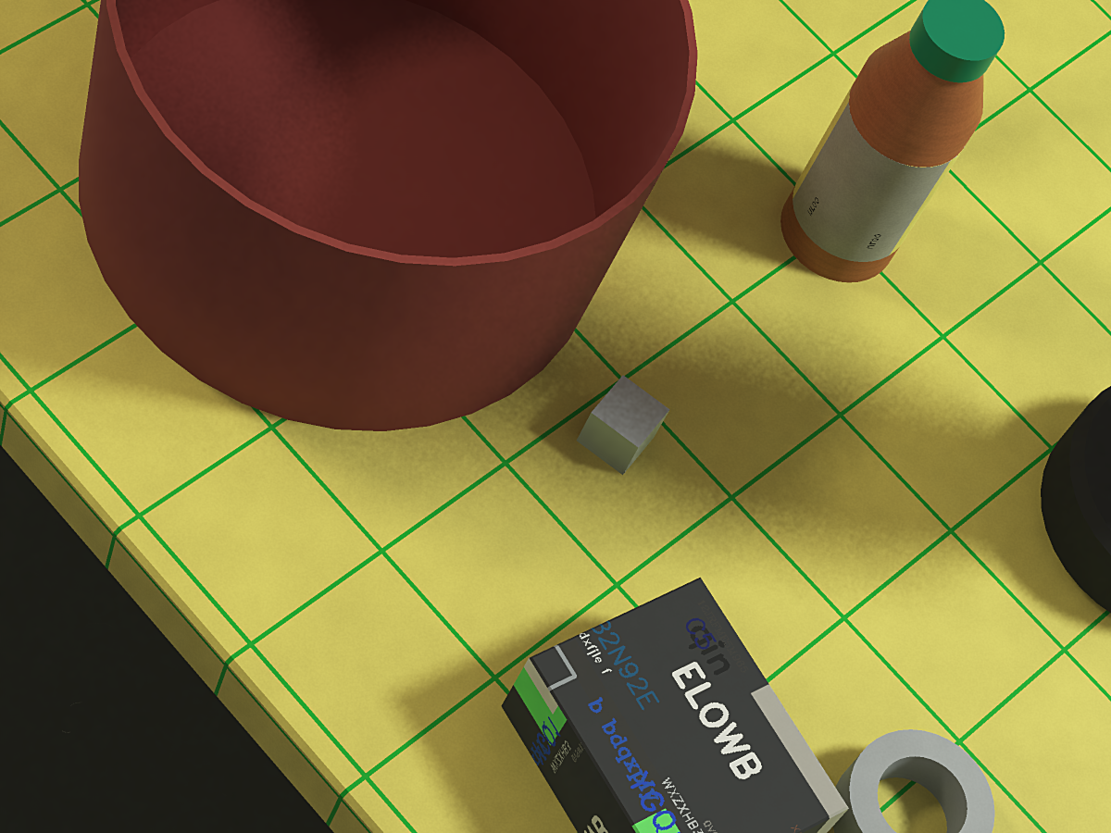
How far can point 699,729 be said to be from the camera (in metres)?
0.928

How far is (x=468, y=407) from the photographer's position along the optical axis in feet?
3.304

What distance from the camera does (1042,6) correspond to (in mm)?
1176

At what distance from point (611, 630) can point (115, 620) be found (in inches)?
37.09

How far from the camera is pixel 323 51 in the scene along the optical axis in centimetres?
107.0

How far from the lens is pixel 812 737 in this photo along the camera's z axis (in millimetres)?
984

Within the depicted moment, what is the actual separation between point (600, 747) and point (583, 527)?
0.109 meters

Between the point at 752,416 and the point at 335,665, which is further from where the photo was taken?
the point at 752,416

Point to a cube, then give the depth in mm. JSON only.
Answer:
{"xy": [622, 425], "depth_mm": 1002}

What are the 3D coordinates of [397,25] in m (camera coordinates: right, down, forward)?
(-0.060, -0.148, 1.084)

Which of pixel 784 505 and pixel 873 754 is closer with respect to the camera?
pixel 873 754

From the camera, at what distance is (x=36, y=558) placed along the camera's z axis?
1.836 metres

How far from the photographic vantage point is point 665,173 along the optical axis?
108.6cm

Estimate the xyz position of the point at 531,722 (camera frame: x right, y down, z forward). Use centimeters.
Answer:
(-0.8, 10.1, 94.3)

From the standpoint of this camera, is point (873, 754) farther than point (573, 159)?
No

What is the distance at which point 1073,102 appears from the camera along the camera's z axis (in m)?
1.155

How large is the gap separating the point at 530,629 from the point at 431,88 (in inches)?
8.74

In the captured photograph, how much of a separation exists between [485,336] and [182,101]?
167 mm
